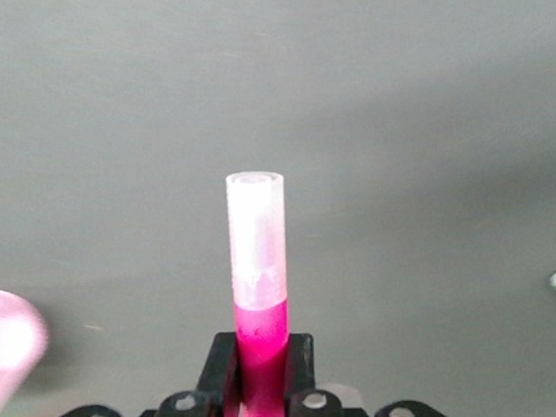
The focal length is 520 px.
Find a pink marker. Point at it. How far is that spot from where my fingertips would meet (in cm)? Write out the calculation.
Where the fingertips would meet: at (264, 387), depth ≈ 16.4 cm
Pink marker: at (256, 194), depth ≈ 13.8 cm
Forward = object depth - fingertip depth = 13.8 - 16.4 = -2.6 cm
Right of the fingertips ≈ -0.1 cm
Down from the fingertips ≈ -6.1 cm
Distance = √(forward² + right² + down²) = √((-2.6)² + (-0.1)² + (-6.1)²) = 6.6 cm
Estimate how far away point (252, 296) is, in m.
0.14
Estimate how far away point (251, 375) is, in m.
0.15
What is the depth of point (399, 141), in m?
0.40
